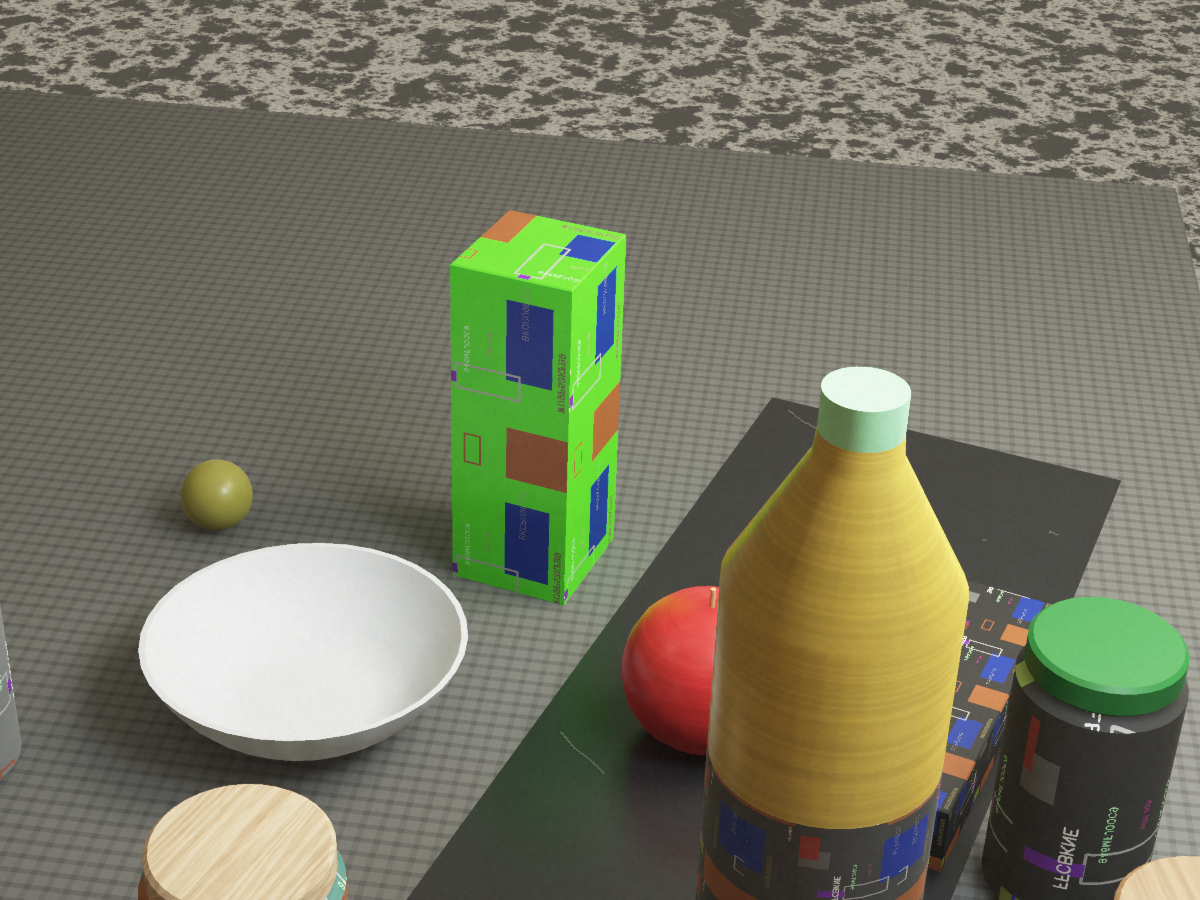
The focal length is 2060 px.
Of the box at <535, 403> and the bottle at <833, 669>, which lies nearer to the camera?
the bottle

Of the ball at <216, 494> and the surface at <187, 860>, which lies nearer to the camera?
the surface at <187, 860>

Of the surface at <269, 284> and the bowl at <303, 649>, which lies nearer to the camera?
the bowl at <303, 649>

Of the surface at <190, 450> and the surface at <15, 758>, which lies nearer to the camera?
the surface at <15, 758>

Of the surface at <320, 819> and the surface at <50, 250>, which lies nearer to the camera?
the surface at <320, 819>

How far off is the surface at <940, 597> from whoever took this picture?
roughly 705 mm

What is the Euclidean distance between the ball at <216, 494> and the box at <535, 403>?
roughly 203 mm

